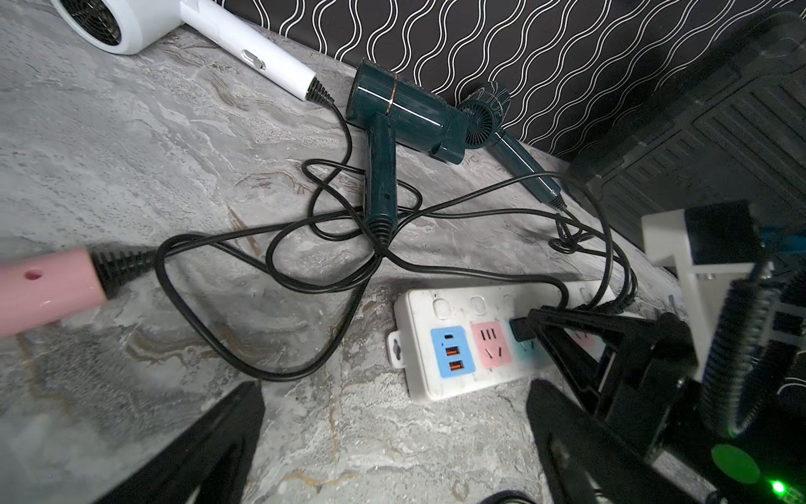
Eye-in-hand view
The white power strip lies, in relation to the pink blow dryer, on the right side of it in the image.
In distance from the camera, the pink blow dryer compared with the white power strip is closer.
